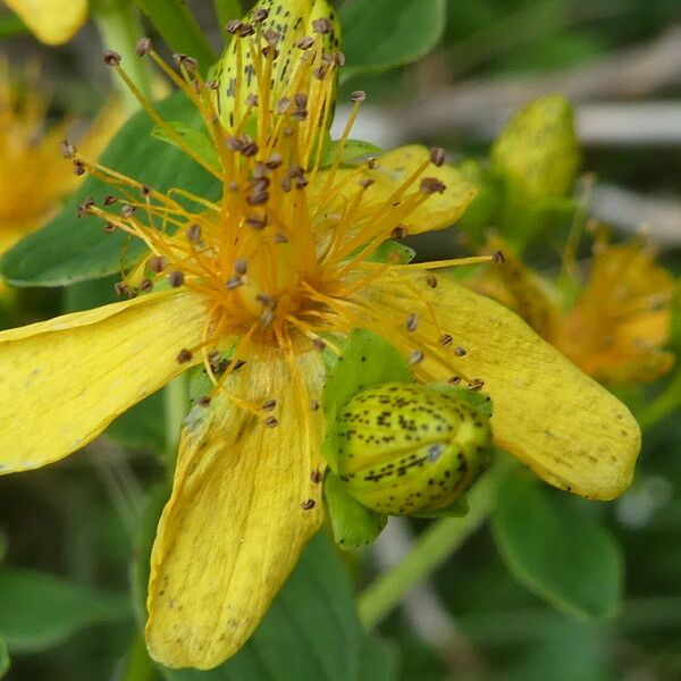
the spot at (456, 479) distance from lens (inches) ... 2
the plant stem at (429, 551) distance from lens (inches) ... 3
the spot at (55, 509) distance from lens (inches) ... 4
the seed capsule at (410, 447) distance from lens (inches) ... 2
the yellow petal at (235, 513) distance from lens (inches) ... 2
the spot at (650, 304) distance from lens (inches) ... 3
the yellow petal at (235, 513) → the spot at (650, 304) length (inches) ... 1
